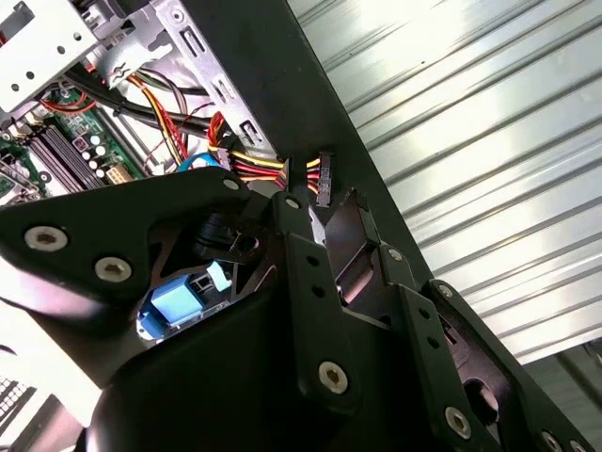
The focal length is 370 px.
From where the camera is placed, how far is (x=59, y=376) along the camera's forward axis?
6.5 cm

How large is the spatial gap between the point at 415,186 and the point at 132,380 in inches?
13.22

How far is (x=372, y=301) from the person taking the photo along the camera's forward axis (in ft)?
0.358

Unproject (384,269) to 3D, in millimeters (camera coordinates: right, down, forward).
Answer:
(26, 14, 113)

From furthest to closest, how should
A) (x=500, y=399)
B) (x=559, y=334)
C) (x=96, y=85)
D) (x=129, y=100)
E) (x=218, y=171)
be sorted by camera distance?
(x=559, y=334)
(x=129, y=100)
(x=96, y=85)
(x=218, y=171)
(x=500, y=399)

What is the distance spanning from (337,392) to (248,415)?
15 mm

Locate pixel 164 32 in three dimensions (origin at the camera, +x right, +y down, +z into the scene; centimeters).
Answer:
(-9.2, -13.0, 25.1)

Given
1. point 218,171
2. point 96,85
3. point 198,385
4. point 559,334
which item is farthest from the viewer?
point 559,334

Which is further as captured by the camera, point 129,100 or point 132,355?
point 129,100

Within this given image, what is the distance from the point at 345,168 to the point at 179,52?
215 mm

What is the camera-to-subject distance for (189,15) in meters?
0.147

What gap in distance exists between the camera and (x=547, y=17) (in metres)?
0.291

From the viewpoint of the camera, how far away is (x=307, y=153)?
0.167 meters

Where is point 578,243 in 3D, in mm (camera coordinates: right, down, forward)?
(287, 20, 378)

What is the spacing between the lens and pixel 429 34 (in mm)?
299

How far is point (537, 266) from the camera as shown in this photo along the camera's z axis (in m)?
0.391

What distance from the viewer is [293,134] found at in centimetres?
16.4

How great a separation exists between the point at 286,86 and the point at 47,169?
28.2 cm

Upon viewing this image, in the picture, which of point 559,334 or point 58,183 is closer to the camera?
point 58,183

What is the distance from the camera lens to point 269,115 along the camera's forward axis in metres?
0.161

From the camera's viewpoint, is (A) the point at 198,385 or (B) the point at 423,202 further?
(B) the point at 423,202

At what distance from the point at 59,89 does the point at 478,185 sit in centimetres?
38.0

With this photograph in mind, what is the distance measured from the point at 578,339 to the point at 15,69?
557 millimetres
